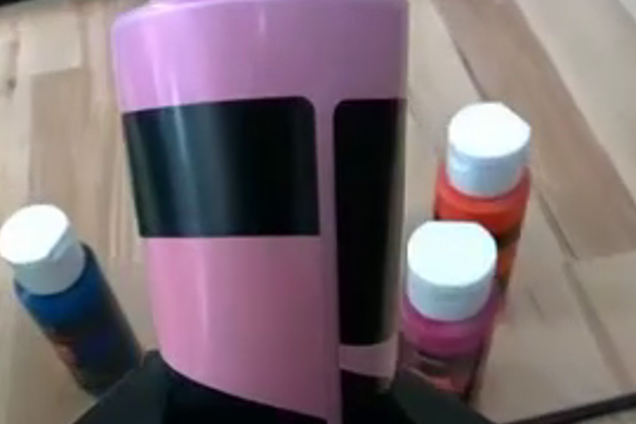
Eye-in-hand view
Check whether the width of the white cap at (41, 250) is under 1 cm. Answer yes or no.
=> no
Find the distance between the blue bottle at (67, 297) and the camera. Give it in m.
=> approx. 0.285 m
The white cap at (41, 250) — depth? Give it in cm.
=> approx. 26.8 cm
